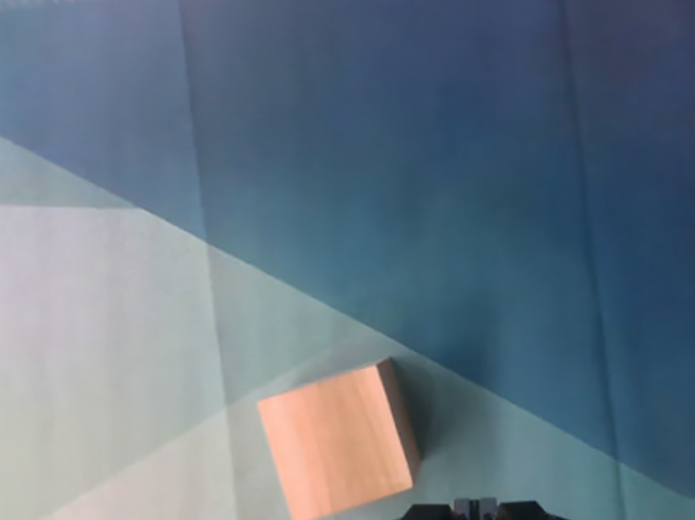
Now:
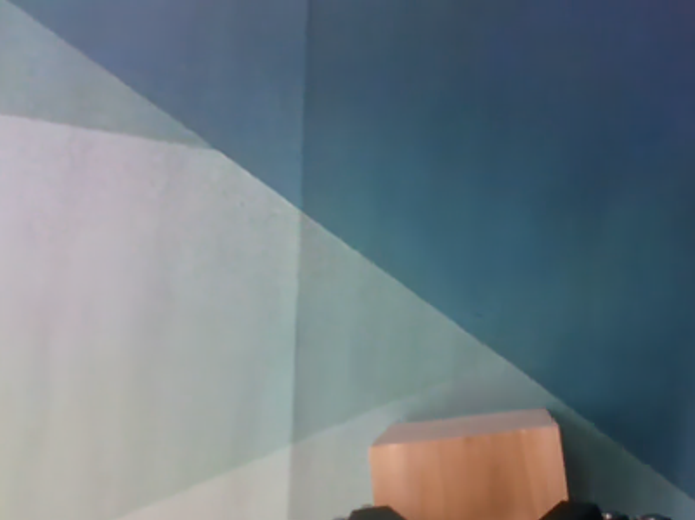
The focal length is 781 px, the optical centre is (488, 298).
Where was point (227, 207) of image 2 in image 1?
[154, 247]
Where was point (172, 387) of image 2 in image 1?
[135, 380]
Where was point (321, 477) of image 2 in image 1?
[250, 427]
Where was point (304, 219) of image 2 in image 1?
[209, 248]
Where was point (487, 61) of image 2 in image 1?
[323, 117]
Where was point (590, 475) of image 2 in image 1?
[432, 399]
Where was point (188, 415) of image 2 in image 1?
[149, 397]
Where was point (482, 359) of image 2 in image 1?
[351, 328]
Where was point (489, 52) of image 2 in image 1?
[323, 111]
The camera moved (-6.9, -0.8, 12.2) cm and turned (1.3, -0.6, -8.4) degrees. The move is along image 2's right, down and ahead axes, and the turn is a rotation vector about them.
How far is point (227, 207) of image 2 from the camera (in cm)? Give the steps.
In image 1: (154, 247)
Lens distortion: small
Corrected for the turn = (154, 247) rotated by (-1.3, 0.6, 8.4) degrees = (174, 218)
Shift in x = 174 - 227 = -53 px
Pixels from centre = 174 - 488 = -314 px
Depth = (focal length * move right - pixels from centre * move ahead) / shift = (781 * (-6.9) - (-314) * 12.2) / (-53) = (-5388.9 - (-3830.8)) / (-53) = -1558.1 / (-53) = 29.4 cm
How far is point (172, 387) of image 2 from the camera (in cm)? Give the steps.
In image 1: (135, 380)
Lens distortion: small
Corrected for the turn = (135, 380) rotated by (-1.3, 0.6, 8.4) degrees = (135, 346)
Shift in y = 346 - 387 = -41 px
Pixels from centre = 346 - 298 = 48 px
Depth = (focal length * move down - pixels from centre * move ahead) / shift = (781 * (-0.8) - 48 * 12.2) / (-41) = (-624.8 - 585.6) / (-41) = -1210.4 / (-41) = 29.5 cm
